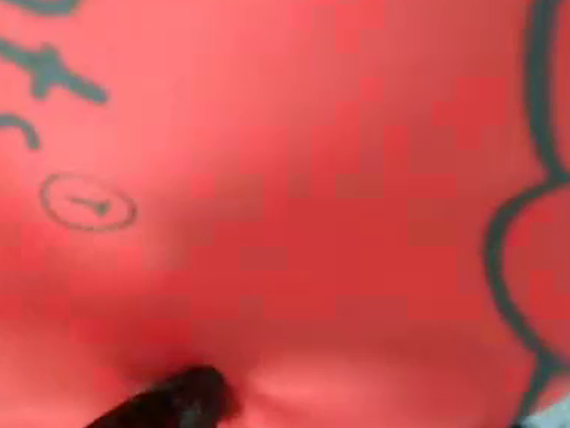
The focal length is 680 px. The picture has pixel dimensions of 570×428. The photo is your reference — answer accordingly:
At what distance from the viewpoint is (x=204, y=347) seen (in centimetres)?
11.8

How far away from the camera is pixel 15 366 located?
0.401 feet

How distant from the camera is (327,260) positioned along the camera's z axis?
107mm

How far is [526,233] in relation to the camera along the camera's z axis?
0.333ft

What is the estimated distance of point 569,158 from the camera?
98 millimetres

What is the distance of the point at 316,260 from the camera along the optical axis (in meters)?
0.107
